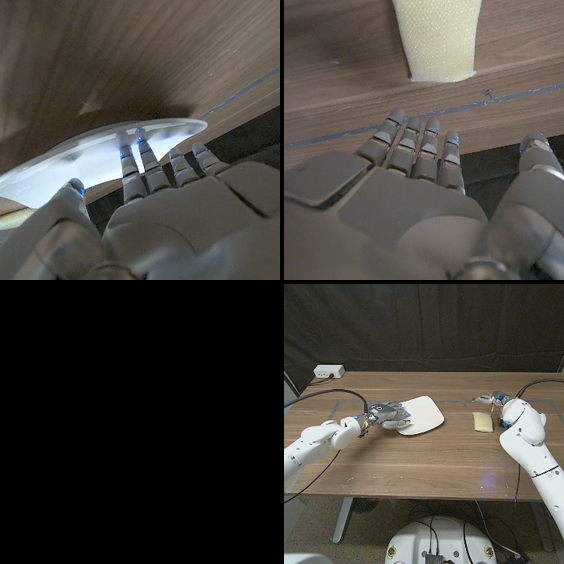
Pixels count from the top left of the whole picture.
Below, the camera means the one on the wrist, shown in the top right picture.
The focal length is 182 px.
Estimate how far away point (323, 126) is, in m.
0.287
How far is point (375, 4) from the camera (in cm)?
14.8
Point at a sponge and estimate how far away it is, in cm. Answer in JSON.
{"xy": [437, 33], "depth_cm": 16.3}
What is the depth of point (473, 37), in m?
0.177
